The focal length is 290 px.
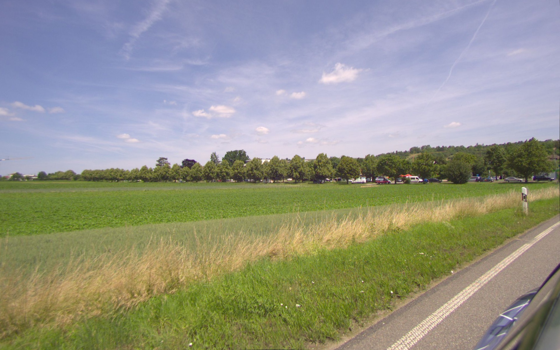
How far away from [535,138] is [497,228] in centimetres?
8948

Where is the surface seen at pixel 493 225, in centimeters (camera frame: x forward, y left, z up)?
(783, -588, -139)

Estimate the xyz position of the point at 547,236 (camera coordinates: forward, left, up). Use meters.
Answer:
(6.69, -6.27, -1.45)

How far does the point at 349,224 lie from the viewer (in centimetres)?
1299

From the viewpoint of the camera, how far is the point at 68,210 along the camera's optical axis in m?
22.6

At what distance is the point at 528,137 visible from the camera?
7382cm

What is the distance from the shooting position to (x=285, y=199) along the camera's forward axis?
3442 cm

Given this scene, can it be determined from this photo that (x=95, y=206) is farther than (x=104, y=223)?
Yes

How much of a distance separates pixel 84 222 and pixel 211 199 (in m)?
20.1

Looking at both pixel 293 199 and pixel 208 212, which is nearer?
pixel 208 212

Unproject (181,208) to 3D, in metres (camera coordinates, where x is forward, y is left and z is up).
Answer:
(24.50, 8.03, -3.03)

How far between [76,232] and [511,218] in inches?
622

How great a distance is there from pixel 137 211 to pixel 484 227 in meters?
21.7

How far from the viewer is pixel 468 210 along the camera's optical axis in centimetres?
1001

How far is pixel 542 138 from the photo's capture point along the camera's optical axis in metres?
72.7

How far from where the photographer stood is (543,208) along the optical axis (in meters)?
11.4

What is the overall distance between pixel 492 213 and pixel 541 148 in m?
85.4

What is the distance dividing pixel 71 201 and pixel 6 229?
731 inches

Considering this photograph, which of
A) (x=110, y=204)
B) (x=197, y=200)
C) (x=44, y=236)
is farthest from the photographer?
(x=197, y=200)

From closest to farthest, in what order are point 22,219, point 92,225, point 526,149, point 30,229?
point 30,229, point 92,225, point 22,219, point 526,149

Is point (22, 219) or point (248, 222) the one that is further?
point (22, 219)

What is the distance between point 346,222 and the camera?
44.8 ft

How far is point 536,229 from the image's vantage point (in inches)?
297
